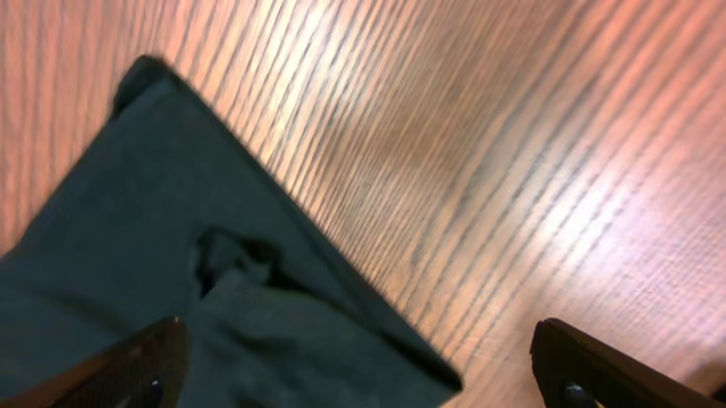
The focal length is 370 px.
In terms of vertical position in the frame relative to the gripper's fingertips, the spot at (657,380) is further down.
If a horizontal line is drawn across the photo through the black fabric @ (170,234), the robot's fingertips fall below it.
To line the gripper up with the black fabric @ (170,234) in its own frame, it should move 11.5 centimetres to the left and 3.9 centimetres down.
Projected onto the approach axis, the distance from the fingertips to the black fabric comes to 12.2 centimetres.
